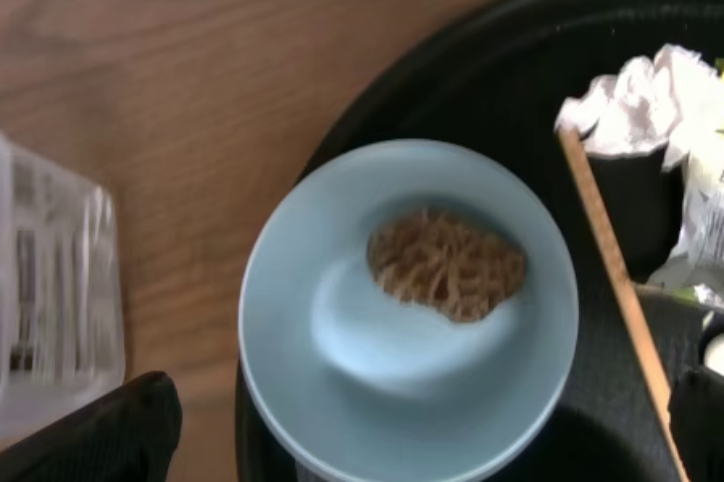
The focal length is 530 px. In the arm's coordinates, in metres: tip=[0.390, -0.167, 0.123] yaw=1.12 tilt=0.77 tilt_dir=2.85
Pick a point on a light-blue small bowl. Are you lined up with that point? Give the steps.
Light-blue small bowl: at (407, 397)
Going straight down, the gripper lands at: (469, 384)
Error right in the image ≈ -0.026 m
Error up in the image ≈ -0.005 m
Image right, in the arm's axes = (cos(yaw), sin(yaw)) = (cos(1.12), sin(1.12)) = (0.436, 0.900)
Image up, in the arm's axes = (-sin(yaw), cos(yaw)) = (-0.900, 0.436)
Move = error right × image right + error up × image up = -0.026 × (0.436, 0.900) + (-0.005) × (-0.900, 0.436) = (-0.007, -0.026) m
New position = tip + move = (0.390, -0.167) + (-0.007, -0.026) = (0.383, -0.193) m
Distance to move = √((-0.007)² + (-0.026)²) = 0.027 m
Lined up (within 0.02 m)? 0.027 ≥ 0.02, so no
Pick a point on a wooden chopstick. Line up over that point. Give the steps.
Wooden chopstick: at (657, 382)
Going straight down, the gripper lands at: (469, 384)
Error right in the image ≈ 0.074 m
Error up in the image ≈ 0.001 m
Image right, in the arm's axes = (cos(yaw), sin(yaw)) = (cos(1.12), sin(1.12)) = (0.436, 0.900)
Image up, in the arm's axes = (-sin(yaw), cos(yaw)) = (-0.900, 0.436)
Move = error right × image right + error up × image up = 0.074 × (0.436, 0.900) + 0.001 × (-0.900, 0.436) = (0.031, 0.067) m
New position = tip + move = (0.390, -0.167) + (0.031, 0.067) = (0.421, -0.100) m
Distance to move = √(0.031² + 0.067²) = 0.074 m
Lined up before moving (within 0.02 m)? 0.074 ≥ 0.02, so no
